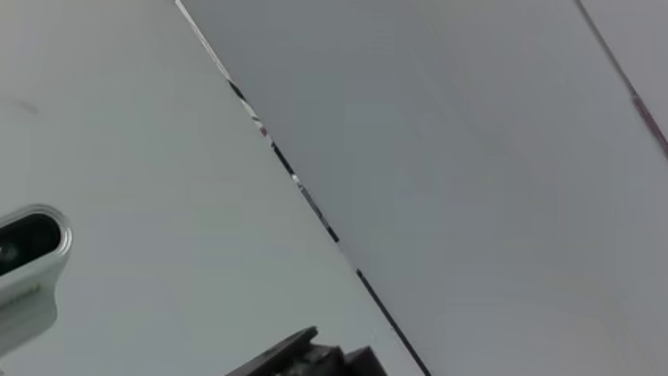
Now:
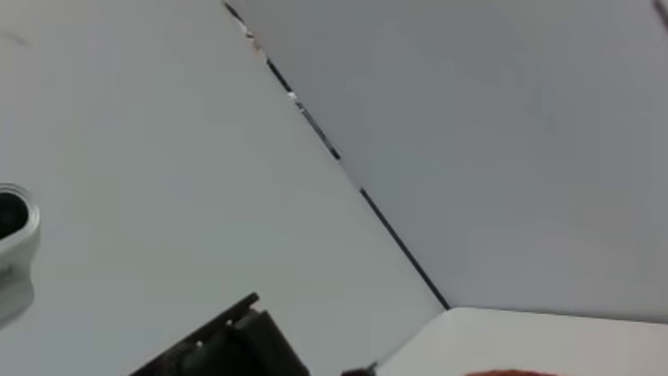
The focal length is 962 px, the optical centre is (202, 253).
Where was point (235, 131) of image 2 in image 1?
[236, 207]
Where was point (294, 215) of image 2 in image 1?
[290, 292]
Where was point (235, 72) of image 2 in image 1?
[238, 151]
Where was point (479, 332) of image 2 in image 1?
out of view
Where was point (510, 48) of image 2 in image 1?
[505, 134]
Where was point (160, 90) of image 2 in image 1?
[166, 164]
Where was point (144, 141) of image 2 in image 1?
[148, 212]
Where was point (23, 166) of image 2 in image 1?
hidden
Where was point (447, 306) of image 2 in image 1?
out of view
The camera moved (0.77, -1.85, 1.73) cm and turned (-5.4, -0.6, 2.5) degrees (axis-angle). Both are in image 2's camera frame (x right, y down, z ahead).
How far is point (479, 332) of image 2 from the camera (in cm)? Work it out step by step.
Match in image 1: out of view, so can't triangulate
Depth by eye ≈ 82.3 cm
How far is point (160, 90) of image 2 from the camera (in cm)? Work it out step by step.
Match in image 1: (166, 164)
Lens distortion: small
Without the rotation = (166, 164) rotated by (5.4, 0.6, -2.5) degrees = (170, 73)
Shift in y = 73 - 90 = -17 px
Pixels from centre = 73 - 253 = -180 px
Depth = (focal length * move down - pixels from centre * move ahead) / shift = (962 * (-1.85) - (-180) * 1.73) / (-17) = (-1779.7 - (-311.4)) / (-17) = -1468.3 / (-17) = 86.4 cm
